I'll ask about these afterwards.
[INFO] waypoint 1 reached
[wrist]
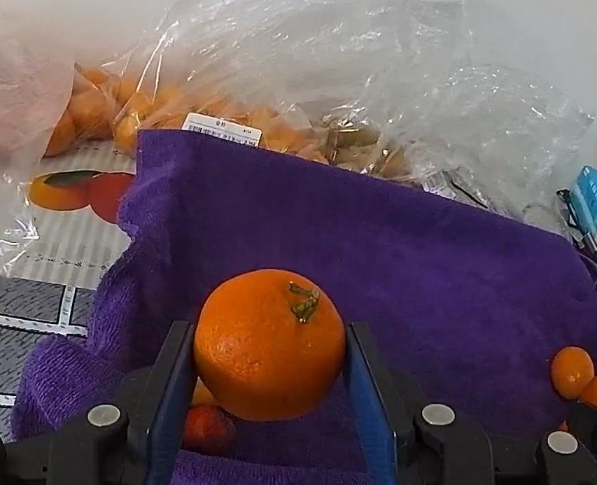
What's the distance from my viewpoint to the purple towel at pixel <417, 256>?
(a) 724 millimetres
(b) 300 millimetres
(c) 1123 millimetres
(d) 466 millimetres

b

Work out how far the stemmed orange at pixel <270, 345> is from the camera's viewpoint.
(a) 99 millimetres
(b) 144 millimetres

a

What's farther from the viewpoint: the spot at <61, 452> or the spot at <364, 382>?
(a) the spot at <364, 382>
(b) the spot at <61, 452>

a

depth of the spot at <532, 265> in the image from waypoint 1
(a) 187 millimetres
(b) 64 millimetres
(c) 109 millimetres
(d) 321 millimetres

d

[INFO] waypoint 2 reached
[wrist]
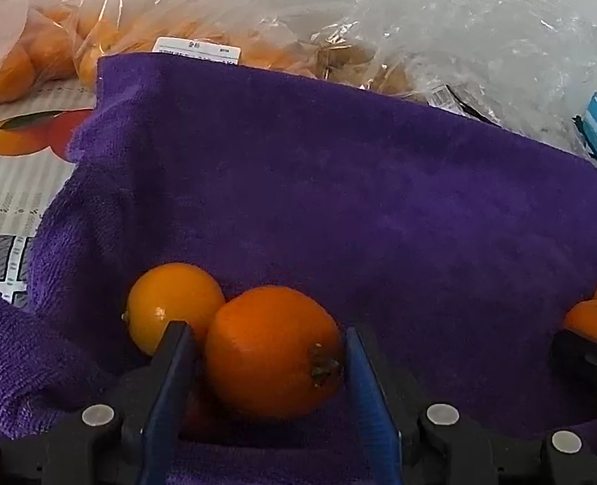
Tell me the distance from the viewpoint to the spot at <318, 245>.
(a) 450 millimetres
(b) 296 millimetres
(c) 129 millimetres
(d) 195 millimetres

d

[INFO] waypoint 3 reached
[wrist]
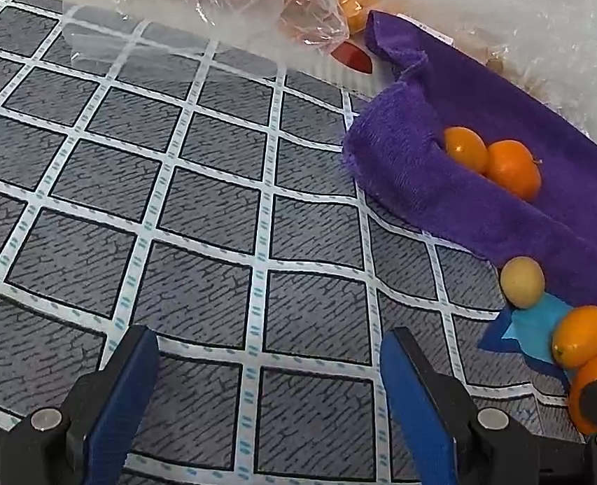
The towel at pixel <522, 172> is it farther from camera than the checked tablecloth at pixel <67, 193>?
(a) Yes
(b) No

a

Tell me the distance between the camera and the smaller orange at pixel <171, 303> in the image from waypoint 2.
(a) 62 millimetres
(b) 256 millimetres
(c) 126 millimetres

c

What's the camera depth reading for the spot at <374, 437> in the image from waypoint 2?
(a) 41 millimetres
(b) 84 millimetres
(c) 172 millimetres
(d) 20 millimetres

b

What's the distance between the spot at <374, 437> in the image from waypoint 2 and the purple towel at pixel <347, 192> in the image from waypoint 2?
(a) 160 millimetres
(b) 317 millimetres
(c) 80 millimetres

a

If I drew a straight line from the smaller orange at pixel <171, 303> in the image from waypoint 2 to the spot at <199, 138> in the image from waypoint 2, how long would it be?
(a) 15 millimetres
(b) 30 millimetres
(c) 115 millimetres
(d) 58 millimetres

c

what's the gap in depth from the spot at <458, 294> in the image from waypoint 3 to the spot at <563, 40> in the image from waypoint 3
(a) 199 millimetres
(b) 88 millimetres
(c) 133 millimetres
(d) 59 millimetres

a

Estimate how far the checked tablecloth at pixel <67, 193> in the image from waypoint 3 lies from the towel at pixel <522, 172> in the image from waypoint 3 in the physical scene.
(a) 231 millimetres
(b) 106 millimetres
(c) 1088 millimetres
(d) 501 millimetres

a

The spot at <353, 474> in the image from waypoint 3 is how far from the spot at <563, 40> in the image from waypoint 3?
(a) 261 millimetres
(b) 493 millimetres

b

